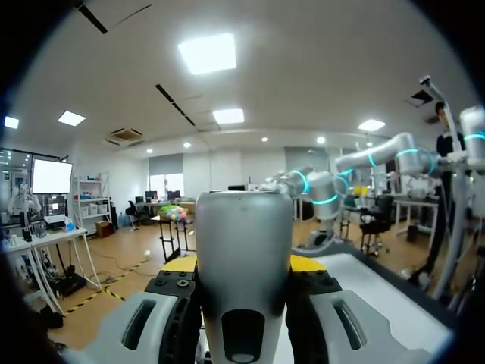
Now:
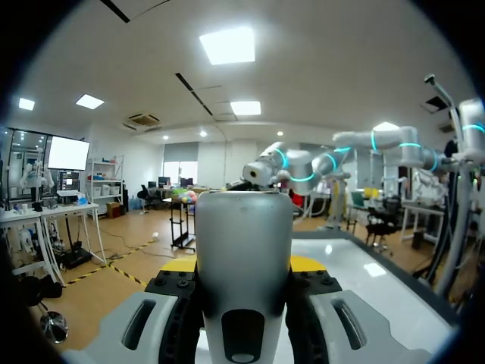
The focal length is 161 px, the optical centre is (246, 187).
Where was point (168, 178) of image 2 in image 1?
[155, 192]
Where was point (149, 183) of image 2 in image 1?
[136, 198]
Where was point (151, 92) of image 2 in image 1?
[131, 105]
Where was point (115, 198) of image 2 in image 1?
[103, 216]
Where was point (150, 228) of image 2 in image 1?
[141, 246]
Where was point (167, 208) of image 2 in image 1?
[157, 223]
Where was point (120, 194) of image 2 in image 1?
[108, 212]
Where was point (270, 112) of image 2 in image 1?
[253, 119]
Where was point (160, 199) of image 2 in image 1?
[148, 214]
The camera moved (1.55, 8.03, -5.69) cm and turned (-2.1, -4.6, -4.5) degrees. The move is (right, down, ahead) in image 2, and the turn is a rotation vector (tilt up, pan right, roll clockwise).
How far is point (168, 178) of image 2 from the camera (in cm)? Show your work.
Match in image 1: (155, 192)
Lens distortion: too large to triangulate
Depth: about 521.3 cm
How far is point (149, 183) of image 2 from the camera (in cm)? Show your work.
Match in image 1: (136, 198)
Lens distortion: too large to triangulate
Depth: about 504.2 cm
